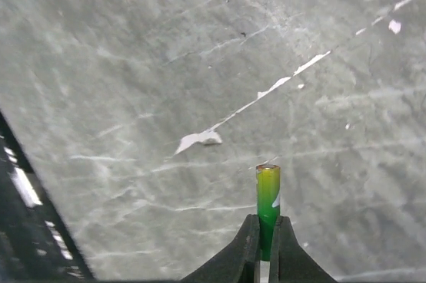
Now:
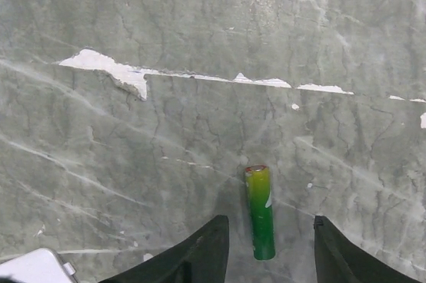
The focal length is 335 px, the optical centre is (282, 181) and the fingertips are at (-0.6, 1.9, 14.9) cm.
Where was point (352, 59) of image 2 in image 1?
[314, 34]
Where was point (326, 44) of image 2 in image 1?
[292, 40]
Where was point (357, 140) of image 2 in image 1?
[356, 75]
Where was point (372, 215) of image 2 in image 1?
[412, 115]
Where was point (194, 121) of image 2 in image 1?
[252, 136]
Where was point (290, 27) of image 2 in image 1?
[267, 48]
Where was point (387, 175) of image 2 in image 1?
[398, 80]
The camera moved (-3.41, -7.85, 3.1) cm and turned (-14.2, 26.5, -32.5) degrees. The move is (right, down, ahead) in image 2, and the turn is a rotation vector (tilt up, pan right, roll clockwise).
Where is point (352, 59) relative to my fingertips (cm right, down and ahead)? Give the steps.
In image 1: (314, 34)
Lens distortion: small
Corrected for the turn = (314, 34) rotated by (14.2, -26.5, 32.5) degrees = (270, -74)
Disparity in y = -74 - 59 = -133 px
Pixels from centre = -74 - 181 = -255 px
Depth = (focal length * move down - pixels from centre * move ahead) / disparity = (335 * (-7.85) - (-255) * 3.1) / (-133) = (-2629.75 - (-790.5)) / (-133) = -1839.25 / (-133) = 13.8 cm
Right of the camera = (x - centre x) * depth / focal length = (352 - 282) * 13.8 / 335 = 2.9 cm
Down from the camera = (y - centre y) * depth / focal length = (59 - 181) * 13.8 / 335 = -5.0 cm
From the fingertips = (right, down, depth) - fingertips = (2.9, -5.0, 13.8) - (-0.6, 1.9, 14.9) = (3.5, -6.9, -1.1) cm
Between the fingers? no
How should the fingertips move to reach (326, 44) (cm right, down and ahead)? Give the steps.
In image 1: (292, 40)
Lens distortion: small
Corrected for the turn = (292, 40) rotated by (14.2, -26.5, 32.5) degrees = (246, -89)
Disparity in y = -89 - 44 = -133 px
Pixels from centre = -89 - 181 = -270 px
Depth = (focal length * move down - pixels from centre * move ahead) / disparity = (335 * (-7.85) - (-270) * 3.1) / (-133) = (-2629.75 - (-837)) / (-133) = -1792.75 / (-133) = 13.5 cm
Right of the camera = (x - centre x) * depth / focal length = (326 - 282) * 13.5 / 335 = 1.8 cm
Down from the camera = (y - centre y) * depth / focal length = (44 - 181) * 13.5 / 335 = -5.5 cm
From the fingertips = (right, down, depth) - fingertips = (1.8, -5.5, 13.5) - (-0.6, 1.9, 14.9) = (2.4, -7.4, -1.4) cm
Between the fingers? no
